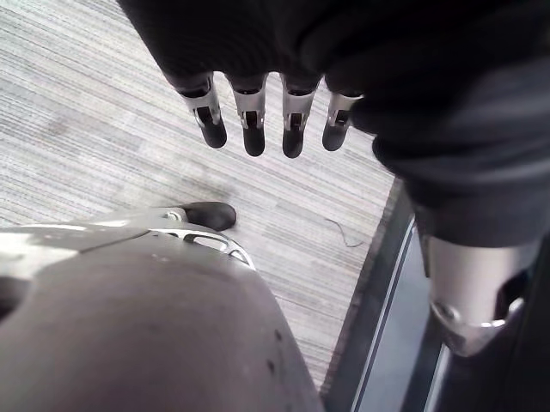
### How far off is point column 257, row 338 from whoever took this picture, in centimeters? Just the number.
11.4

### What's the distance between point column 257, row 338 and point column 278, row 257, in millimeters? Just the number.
475

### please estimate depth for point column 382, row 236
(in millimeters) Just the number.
643

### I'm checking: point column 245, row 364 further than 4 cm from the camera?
Yep

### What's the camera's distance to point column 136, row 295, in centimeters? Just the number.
10.2

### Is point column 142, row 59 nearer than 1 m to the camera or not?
Yep

